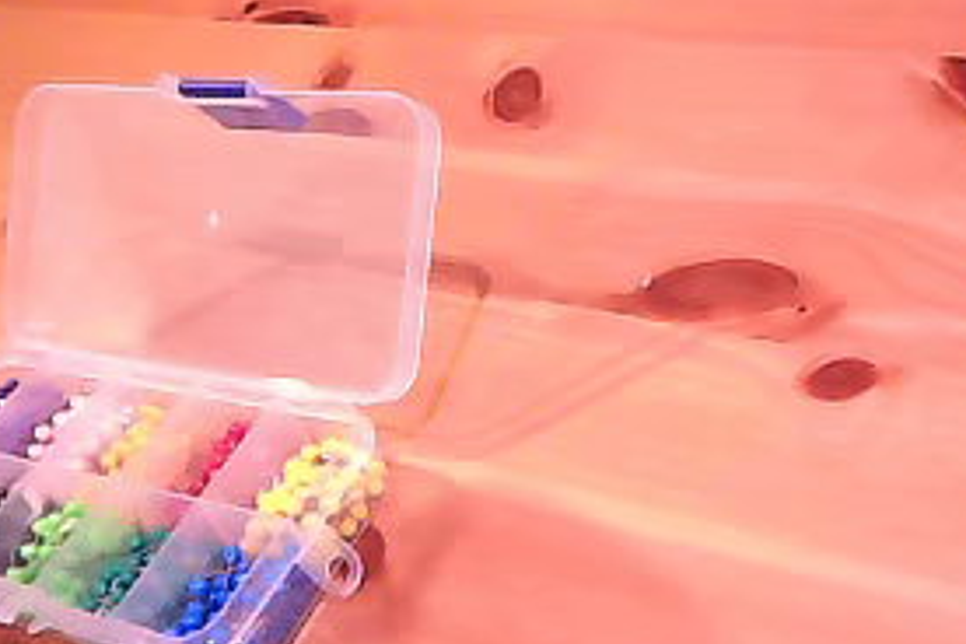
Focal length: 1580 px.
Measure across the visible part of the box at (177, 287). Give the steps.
Real span ~ 12.8 cm
Endpoints: (64, 636), (244, 84)
Span in the image = sqrt((244 - 64)**2 + (636 - 84)**2) = 581 px
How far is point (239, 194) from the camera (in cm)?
42.7
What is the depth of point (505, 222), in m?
0.378
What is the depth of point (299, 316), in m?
0.382
